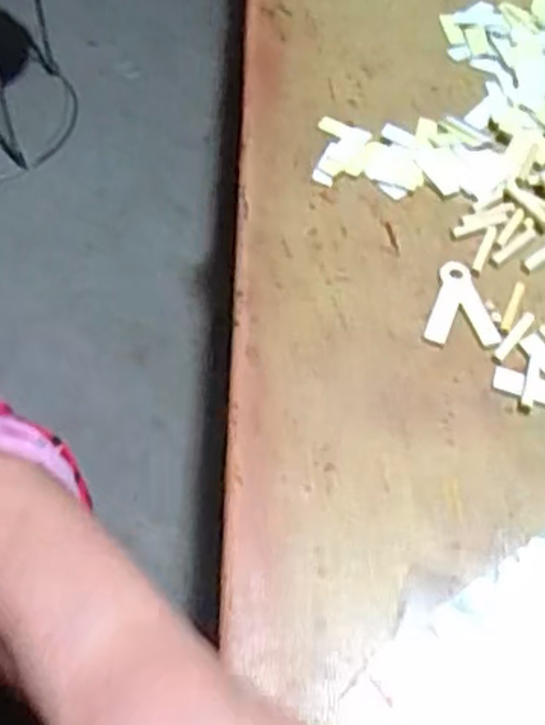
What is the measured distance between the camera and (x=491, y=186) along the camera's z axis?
1.368 feet

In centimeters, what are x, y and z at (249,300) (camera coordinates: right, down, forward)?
(-1.0, -2.7, 37.6)

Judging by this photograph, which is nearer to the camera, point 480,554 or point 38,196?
point 480,554

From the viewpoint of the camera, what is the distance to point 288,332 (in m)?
0.364

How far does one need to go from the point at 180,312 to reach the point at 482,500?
1.047 m

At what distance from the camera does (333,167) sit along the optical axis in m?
0.421

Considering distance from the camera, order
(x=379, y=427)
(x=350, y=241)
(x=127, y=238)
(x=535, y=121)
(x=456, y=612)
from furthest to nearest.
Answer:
(x=127, y=238) > (x=535, y=121) > (x=350, y=241) > (x=379, y=427) > (x=456, y=612)

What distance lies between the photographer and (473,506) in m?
0.329

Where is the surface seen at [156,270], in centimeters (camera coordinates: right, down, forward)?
(-17.3, -14.1, 132.6)

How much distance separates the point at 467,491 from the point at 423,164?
0.571ft

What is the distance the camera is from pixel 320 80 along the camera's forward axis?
0.463m

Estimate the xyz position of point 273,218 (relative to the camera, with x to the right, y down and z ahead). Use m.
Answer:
(0.001, -0.067, 0.403)

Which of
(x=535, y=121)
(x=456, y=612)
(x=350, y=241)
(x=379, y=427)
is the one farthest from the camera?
(x=535, y=121)

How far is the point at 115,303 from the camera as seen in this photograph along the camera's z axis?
1.371 meters

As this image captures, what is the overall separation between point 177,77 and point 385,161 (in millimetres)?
1156

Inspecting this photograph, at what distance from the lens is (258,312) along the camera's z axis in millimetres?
372

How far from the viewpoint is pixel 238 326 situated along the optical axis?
370mm

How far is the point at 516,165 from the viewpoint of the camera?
0.422 metres

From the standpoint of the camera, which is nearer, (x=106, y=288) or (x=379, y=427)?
(x=379, y=427)

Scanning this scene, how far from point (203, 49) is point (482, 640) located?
55.85 inches

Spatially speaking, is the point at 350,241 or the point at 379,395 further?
the point at 350,241

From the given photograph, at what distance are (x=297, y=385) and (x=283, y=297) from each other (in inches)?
1.78

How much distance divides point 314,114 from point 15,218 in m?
0.988
